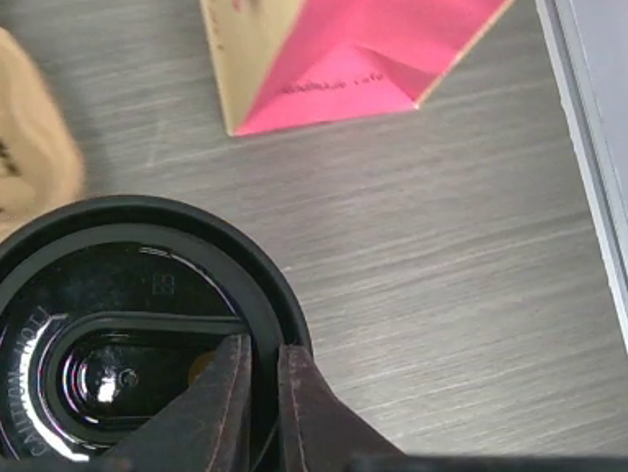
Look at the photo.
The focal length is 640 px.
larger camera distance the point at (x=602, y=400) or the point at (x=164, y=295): point at (x=602, y=400)
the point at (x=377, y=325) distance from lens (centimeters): 35.0
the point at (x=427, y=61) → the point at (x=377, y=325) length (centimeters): 13.7
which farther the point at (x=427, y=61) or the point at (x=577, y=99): point at (x=577, y=99)
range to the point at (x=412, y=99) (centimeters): 36.5
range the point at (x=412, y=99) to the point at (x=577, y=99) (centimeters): 11.2
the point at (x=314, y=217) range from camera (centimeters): 35.3
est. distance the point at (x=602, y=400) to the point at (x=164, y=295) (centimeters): 30.7
